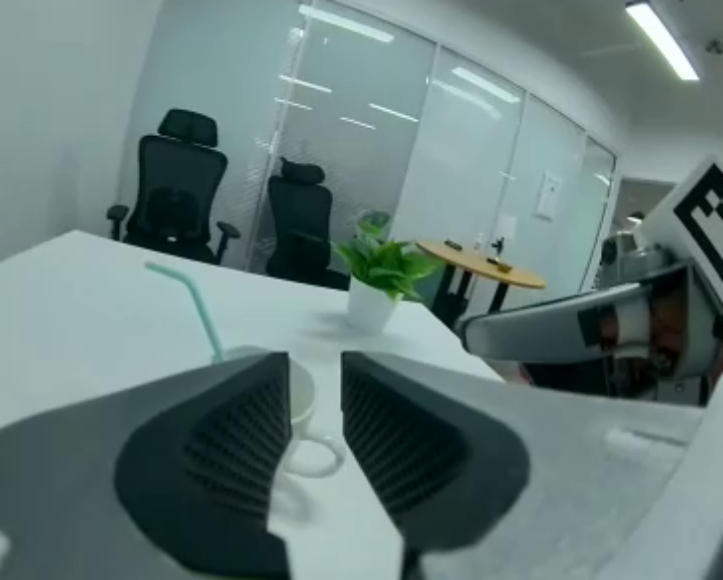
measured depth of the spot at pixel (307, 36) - 159 cm
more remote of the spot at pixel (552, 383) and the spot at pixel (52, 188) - The spot at pixel (52, 188)
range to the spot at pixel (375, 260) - 55 cm
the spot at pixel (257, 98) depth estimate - 169 cm
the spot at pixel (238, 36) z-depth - 145 cm
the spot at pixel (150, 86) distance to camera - 140 cm
